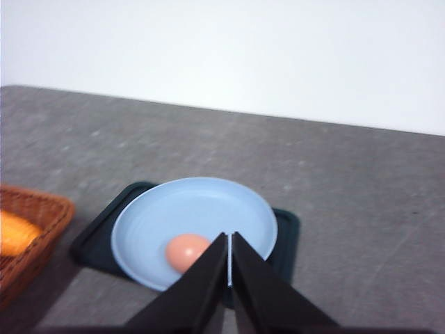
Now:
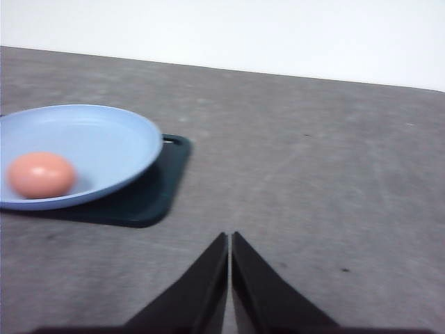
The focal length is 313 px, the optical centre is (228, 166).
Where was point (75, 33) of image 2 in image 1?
[187, 88]
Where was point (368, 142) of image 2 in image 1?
out of view
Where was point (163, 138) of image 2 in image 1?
[273, 213]
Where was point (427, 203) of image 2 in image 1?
out of view
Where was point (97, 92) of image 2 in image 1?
[209, 153]
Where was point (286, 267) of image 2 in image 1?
out of view
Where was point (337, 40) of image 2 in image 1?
out of view
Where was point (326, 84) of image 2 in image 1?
[431, 141]
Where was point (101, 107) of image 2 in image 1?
[221, 181]
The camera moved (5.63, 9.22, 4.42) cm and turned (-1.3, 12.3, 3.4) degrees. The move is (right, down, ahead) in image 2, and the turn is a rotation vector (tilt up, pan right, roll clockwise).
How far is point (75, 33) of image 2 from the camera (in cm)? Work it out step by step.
Same point in image 1: (187, 88)
Lens distortion: small
Corrected for the turn = (187, 88) rotated by (1.3, -12.3, -3.4) degrees = (110, 81)
Shift in y = 81 − 33 = 48 px
Pixels from centre = 81 − 166 = -85 px
Depth = (focal length × move down − pixels from centre × move ahead) / shift = (313 × 9.22 − (-85) × 4.42) / 48 = (2885.86 − (-375.7)) / 48 = 3261.56 / 48 = 67.9 cm
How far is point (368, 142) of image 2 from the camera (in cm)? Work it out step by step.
Same point in image 1: out of view, so can't triangulate
Estimated depth ≈ 47.6 cm
